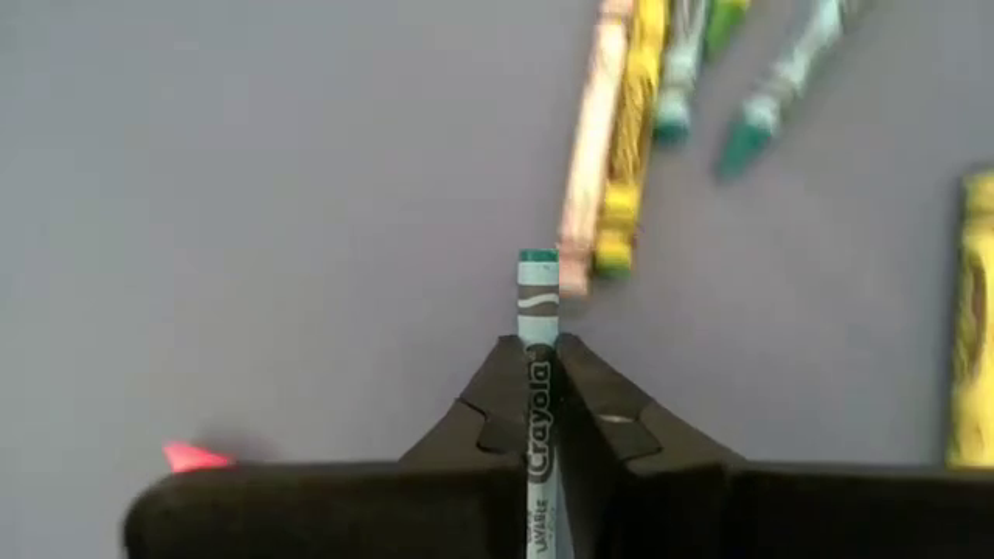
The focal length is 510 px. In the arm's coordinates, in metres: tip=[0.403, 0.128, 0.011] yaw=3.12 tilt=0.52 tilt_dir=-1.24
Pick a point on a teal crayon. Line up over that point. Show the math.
Teal crayon: pixel (539, 295)
Spot straight below the gripper: (551, 360)
Gap right in the picture ≈ 0.000 m
Gap up in the picture ≈ 0.014 m
Picture right, in the arm's axes = (cos(yaw), sin(yaw)) = (cos(3.12), sin(3.12)) = (-1.000, 0.022)
Picture up, in the arm's axes = (-sin(yaw), cos(yaw)) = (-0.022, -1.000)
Move = gap right * picture right + gap up * picture up = 0.000 * (-1.000, 0.022) + 0.014 * (-0.022, -1.000) = (0.000, -0.014) m
New position = tip + move = (0.403, 0.128) + (0.000, -0.014) = (0.403, 0.114) m
Distance to move = sqrt(0.000^2 + (-0.014)^2) = 0.014 m
Lined up before moving (within 0.02 m)? 0.014 < 0.02, so yes
